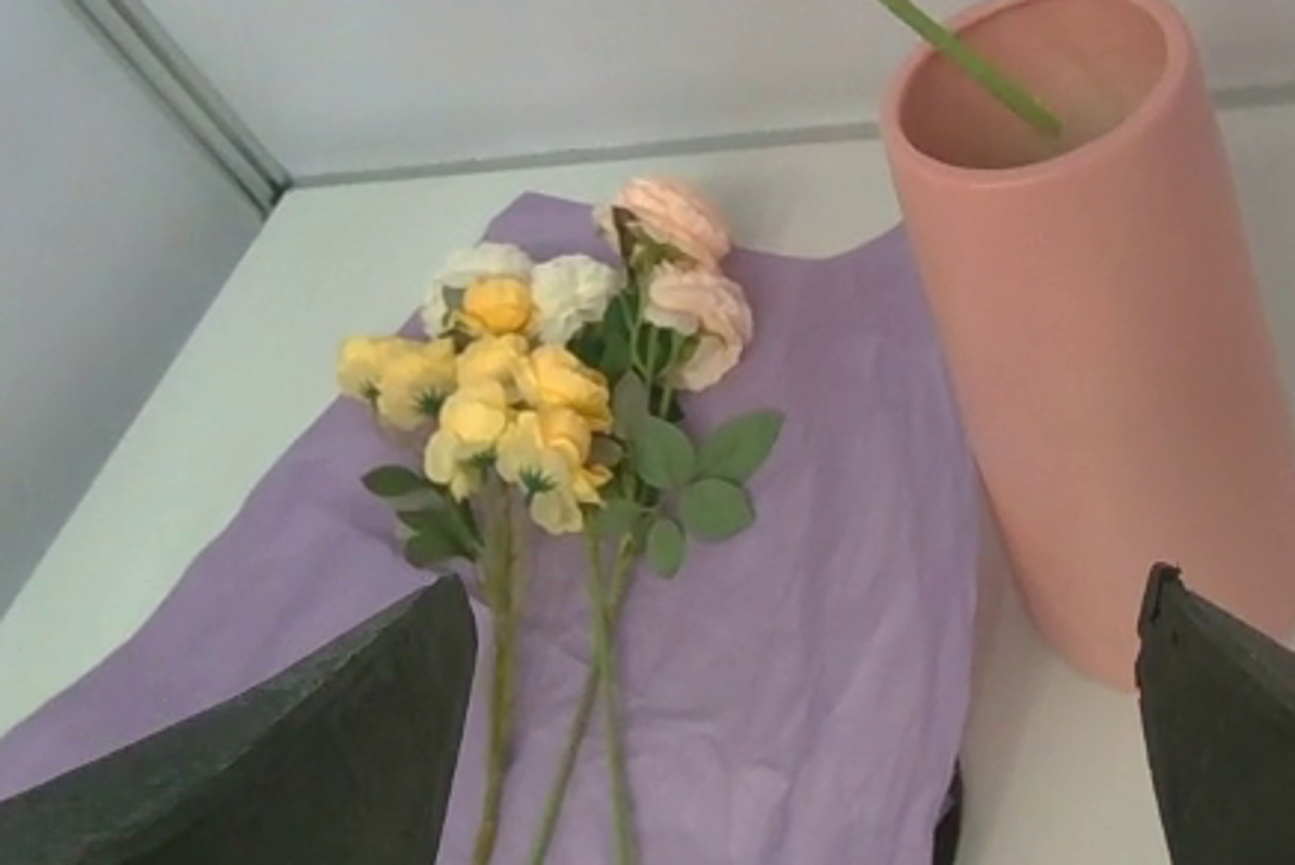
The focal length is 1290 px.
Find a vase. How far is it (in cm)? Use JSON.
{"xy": [1079, 245], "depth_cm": 34.1}
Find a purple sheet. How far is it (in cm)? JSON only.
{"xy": [800, 640], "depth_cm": 58.2}
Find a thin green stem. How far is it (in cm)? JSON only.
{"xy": [503, 503], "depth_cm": 68.3}
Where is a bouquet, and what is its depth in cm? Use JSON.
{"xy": [565, 349], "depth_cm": 72.2}
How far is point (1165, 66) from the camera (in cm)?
34.2
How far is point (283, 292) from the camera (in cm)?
93.5
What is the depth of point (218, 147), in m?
1.008
